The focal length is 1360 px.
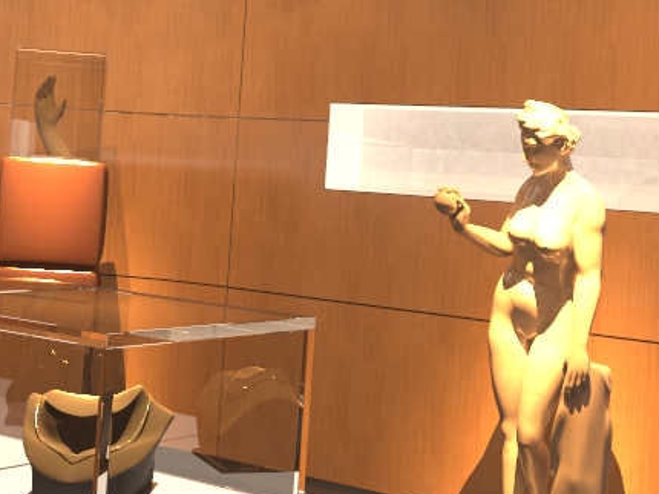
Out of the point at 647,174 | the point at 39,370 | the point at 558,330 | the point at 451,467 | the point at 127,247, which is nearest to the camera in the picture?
the point at 39,370

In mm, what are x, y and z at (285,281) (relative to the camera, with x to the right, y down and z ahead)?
(-209, 162, 6495)

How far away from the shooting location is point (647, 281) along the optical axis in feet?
18.0

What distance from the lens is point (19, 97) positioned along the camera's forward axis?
6.08 meters

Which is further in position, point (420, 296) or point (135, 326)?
point (420, 296)

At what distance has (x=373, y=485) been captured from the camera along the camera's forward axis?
6225 millimetres

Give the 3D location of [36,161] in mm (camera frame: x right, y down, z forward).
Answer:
(-1321, -383, 6080)

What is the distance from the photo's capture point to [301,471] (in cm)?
273

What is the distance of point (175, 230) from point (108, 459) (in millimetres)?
4611

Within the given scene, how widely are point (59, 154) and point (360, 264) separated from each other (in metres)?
1.46

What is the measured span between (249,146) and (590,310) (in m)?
2.28

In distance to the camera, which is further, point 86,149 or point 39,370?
point 86,149

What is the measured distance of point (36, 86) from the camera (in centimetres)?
609

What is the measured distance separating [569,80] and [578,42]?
16 cm

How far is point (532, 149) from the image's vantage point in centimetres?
497

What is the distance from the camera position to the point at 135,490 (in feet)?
7.63

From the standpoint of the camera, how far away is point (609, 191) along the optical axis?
5.58 metres

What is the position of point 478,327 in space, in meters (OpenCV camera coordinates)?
(0.64, 0.34, 5.92)

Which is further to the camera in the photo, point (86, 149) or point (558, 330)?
point (86, 149)

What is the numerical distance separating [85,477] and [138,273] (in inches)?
184

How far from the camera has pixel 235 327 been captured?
8.26ft

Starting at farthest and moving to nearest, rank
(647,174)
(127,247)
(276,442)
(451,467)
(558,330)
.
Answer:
1. (127,247)
2. (451,467)
3. (647,174)
4. (558,330)
5. (276,442)

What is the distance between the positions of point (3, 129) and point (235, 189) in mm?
1247
